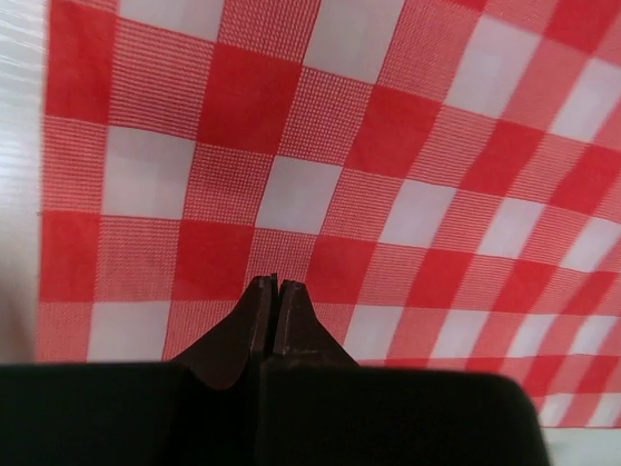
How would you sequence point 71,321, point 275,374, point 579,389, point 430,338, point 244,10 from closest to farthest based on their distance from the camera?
point 275,374, point 244,10, point 71,321, point 430,338, point 579,389

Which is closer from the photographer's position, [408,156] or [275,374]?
[275,374]

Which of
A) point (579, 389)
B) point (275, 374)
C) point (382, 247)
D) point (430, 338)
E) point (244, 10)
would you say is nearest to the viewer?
point (275, 374)

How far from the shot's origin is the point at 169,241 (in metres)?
0.164

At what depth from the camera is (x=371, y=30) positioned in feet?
0.491

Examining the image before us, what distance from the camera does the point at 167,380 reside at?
0.124 feet

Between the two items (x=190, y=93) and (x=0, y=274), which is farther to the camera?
(x=0, y=274)

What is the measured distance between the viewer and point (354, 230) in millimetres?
187

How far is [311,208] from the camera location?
0.573ft

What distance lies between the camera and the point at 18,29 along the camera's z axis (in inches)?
4.84

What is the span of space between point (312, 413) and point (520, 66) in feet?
0.594

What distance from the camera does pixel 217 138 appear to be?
0.149 metres

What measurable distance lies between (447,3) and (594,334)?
0.786ft

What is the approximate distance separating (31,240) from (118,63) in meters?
0.079

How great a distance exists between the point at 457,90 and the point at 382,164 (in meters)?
0.040

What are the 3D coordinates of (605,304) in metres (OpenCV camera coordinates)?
(0.183, 0.044, 0.274)

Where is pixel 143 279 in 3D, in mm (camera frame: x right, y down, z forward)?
(-65, 18, 166)

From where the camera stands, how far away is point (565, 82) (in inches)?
7.23

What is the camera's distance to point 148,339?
0.177 metres

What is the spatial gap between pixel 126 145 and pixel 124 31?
34mm

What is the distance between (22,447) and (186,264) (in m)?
0.143

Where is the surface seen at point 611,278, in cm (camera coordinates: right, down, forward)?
(18.0, 2.7, 26.4)
